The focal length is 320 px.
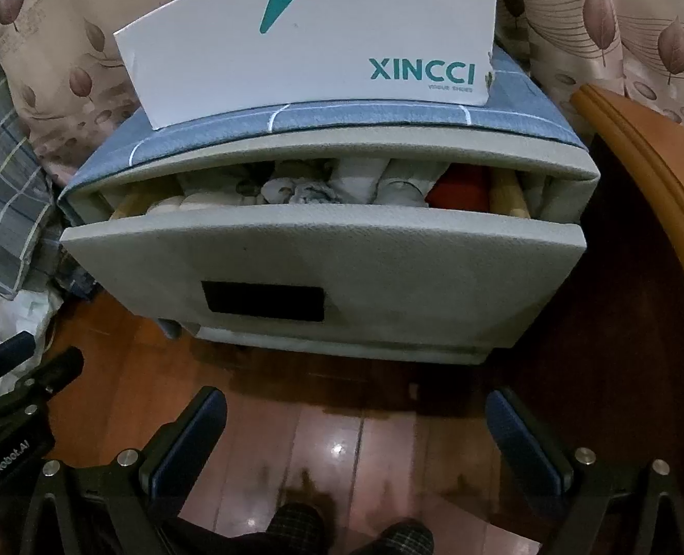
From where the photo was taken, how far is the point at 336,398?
500 mm

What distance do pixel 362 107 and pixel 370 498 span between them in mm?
494

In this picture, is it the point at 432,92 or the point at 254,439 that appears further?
the point at 254,439

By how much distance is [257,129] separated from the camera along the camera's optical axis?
0.202 metres

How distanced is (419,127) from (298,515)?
1.614ft

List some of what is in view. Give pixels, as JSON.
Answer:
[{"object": "underwear", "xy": [302, 188]}, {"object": "drawer", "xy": [321, 257]}]

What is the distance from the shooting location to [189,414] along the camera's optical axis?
0.267ft

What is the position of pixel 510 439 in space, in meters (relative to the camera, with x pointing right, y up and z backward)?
(0.053, -0.050, -0.080)

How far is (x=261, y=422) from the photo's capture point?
0.482 meters

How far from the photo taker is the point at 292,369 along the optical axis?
0.536 m

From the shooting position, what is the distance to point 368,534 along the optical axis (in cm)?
36.3

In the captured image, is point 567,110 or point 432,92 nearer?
point 432,92

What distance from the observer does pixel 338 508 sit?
391 mm

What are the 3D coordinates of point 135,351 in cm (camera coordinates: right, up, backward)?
(-48.3, -16.4, -61.3)

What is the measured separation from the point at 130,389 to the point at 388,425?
54.9cm

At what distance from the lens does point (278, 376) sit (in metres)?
0.531

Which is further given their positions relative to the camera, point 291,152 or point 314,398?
point 314,398

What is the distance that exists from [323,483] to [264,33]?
21.39 inches
